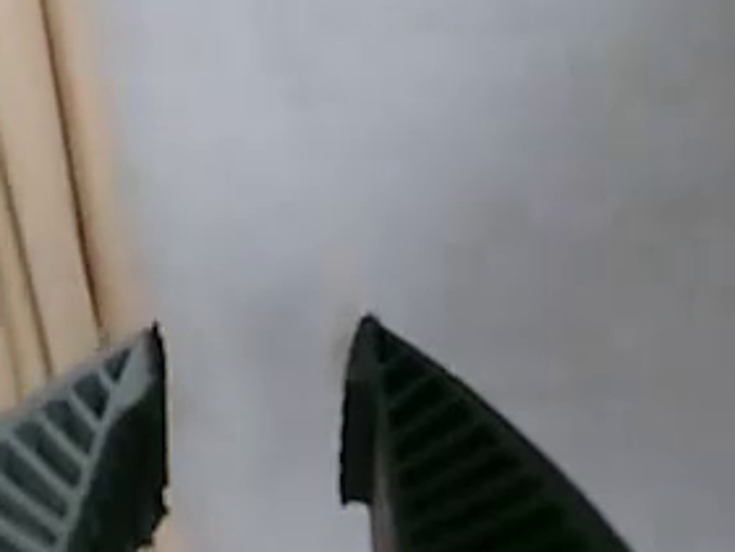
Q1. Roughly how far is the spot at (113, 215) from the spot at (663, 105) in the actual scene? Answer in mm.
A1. Roughly 59 mm

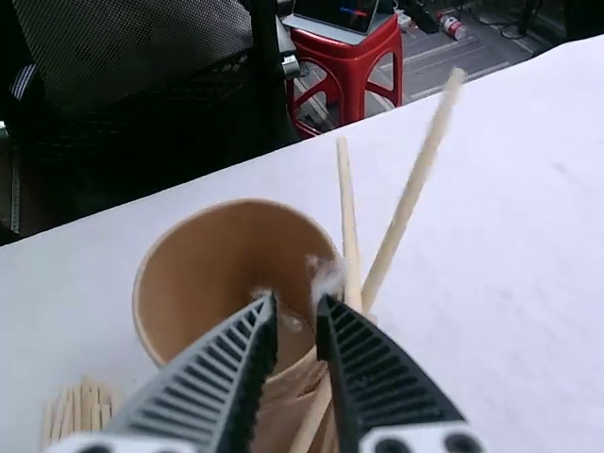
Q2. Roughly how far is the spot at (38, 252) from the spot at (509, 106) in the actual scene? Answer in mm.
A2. Roughly 464 mm

